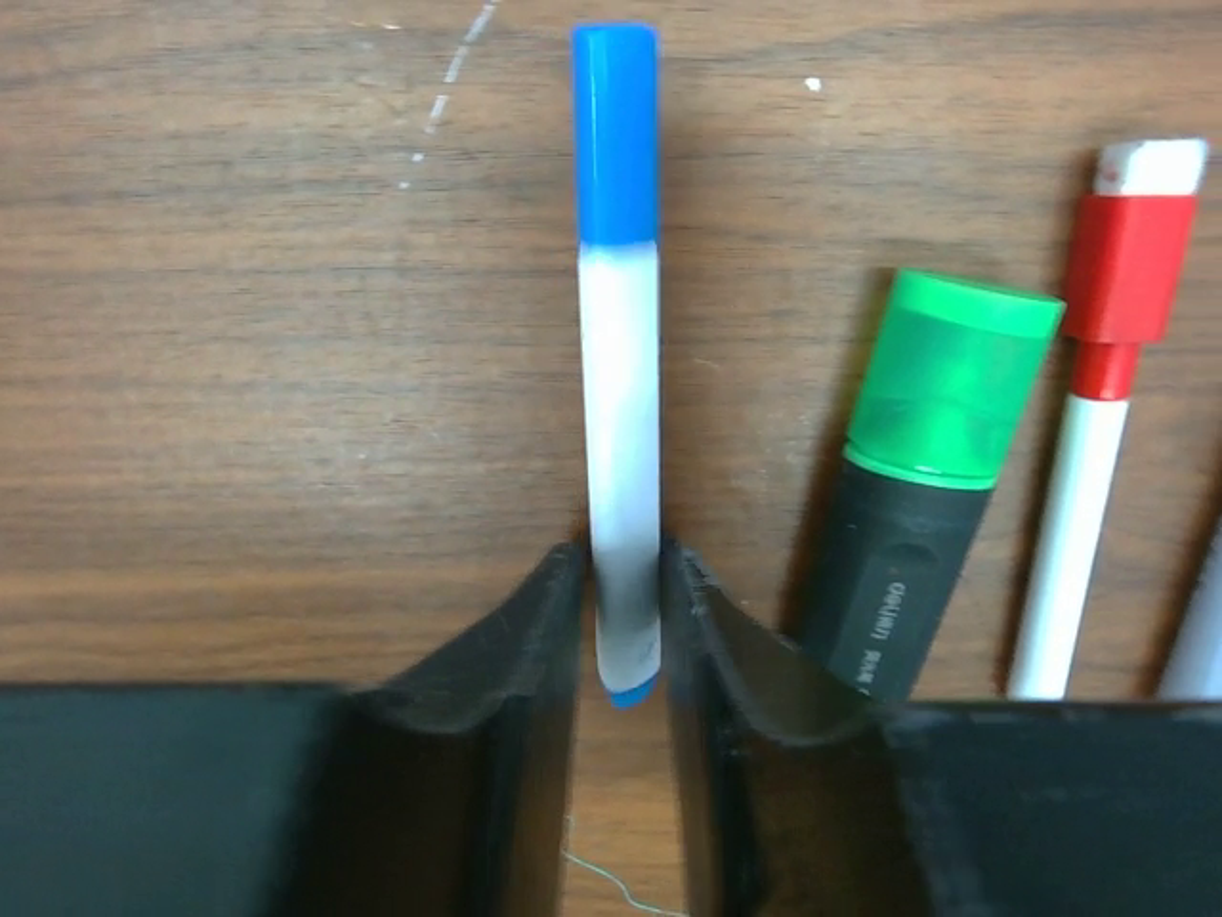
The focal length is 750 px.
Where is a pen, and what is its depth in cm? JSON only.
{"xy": [961, 344], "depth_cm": 12.0}
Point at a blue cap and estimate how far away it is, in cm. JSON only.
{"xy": [613, 56], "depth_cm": 9.5}
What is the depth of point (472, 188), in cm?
13.1
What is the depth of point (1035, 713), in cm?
3.4
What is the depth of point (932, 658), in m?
0.16
